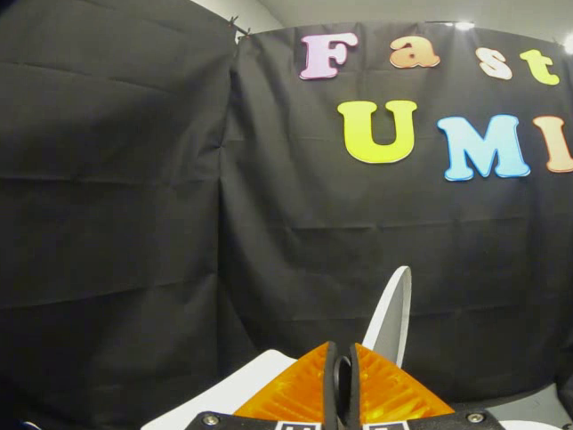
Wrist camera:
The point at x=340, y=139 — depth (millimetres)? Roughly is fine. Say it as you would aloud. One thousand one hundred fifty-seven millimetres
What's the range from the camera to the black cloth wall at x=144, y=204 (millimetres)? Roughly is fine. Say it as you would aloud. Eight hundred sixty-six millimetres
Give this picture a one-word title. Gripper
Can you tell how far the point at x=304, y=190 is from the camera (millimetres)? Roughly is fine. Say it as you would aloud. One thousand one hundred fifty millimetres
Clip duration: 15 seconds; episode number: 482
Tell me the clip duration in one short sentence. The clip lasts 15 seconds.
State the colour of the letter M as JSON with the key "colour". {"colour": "blue"}
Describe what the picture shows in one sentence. A gripper with orange fingers is in front of a white object, with a black cloth backdrop behind it decorated with colourful letters.
